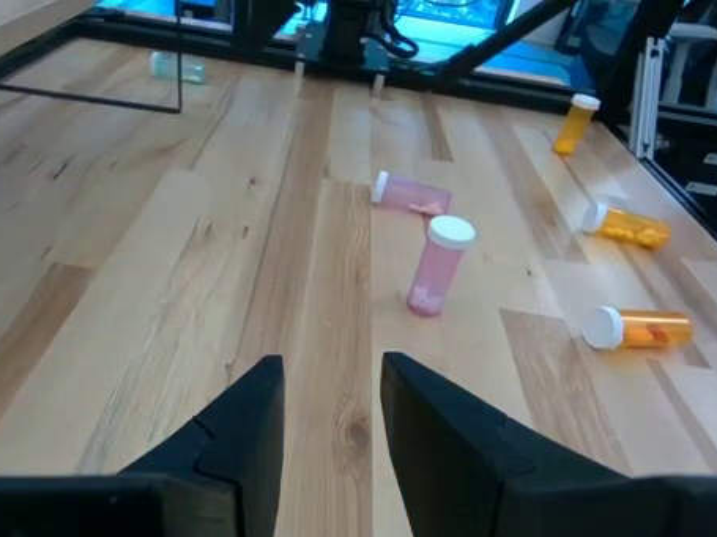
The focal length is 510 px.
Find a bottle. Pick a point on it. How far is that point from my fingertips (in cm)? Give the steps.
Where the fingertips would meet: pixel (333, 377), depth ≈ 11.0 cm
Bottle: pixel (449, 230), depth ≈ 29.7 cm
Ahead = object depth − fingertip depth = 29.7 − 11.0 = 18.7 cm
Right of the fingertips ≈ 8.5 cm
Down from the fingertips ≈ -5.3 cm
Straight-line distance = √(ahead² + right² + down²) = √(18.7² + 8.5² + (-5.3)²) = 21.2 cm
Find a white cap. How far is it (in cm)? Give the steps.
Position in the image: (604, 325)
Edge pixels: (603, 306), (603, 348)
Span in pixels = 348 − 306 = 42 px
Real span ≈ 2.7 cm
Distance = focal length × real span ÷ span in pixels = 510 × 2.7 ÷ 42 = 32.8 cm
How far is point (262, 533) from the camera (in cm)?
7.7
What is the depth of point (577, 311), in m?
0.354
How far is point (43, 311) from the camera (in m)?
0.291
